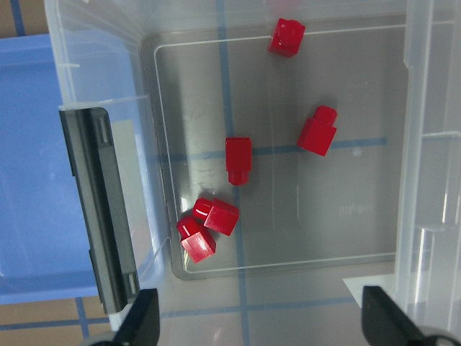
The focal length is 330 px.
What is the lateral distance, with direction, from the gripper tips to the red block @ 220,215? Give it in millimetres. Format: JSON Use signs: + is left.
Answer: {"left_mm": 30}
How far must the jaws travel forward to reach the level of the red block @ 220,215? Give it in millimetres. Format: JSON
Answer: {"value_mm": 250}
